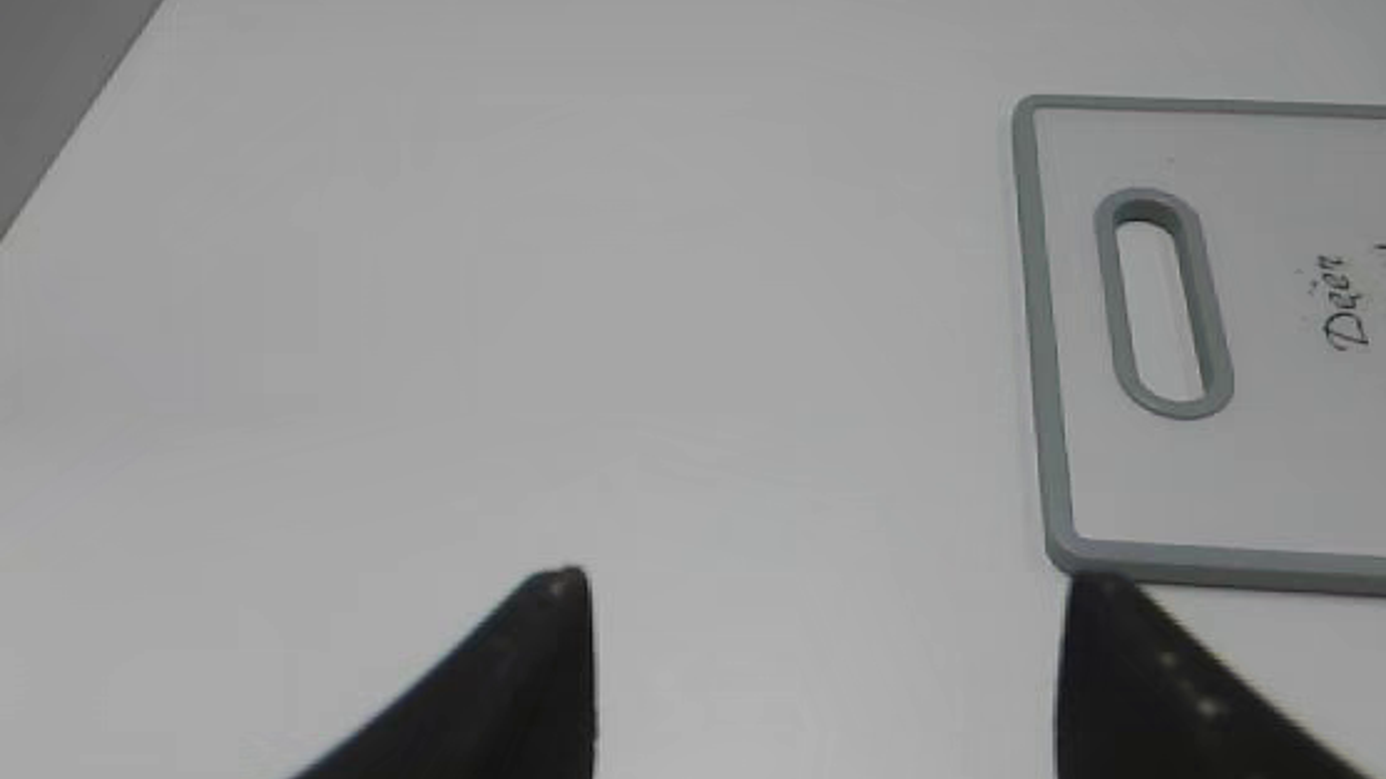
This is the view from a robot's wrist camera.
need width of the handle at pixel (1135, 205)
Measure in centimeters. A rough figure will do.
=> 4 centimeters
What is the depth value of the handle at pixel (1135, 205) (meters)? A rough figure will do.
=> Estimated at 0.48 meters.
